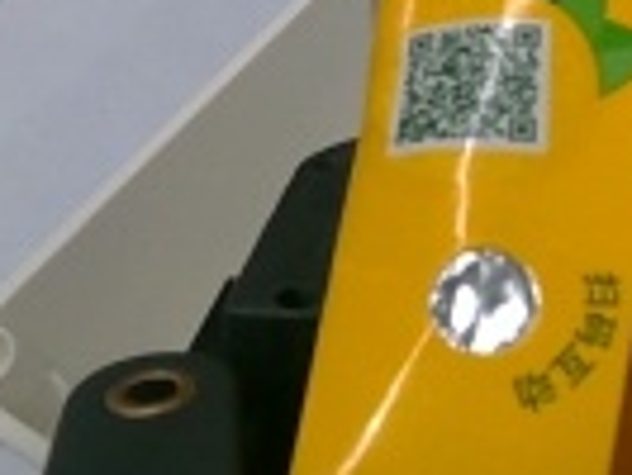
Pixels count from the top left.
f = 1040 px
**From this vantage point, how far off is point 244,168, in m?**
0.292 metres

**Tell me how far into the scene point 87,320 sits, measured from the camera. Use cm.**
26.8 centimetres

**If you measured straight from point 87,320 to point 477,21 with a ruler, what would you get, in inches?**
8.1 inches

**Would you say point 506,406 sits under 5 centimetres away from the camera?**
no

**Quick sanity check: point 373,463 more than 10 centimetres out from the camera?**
no

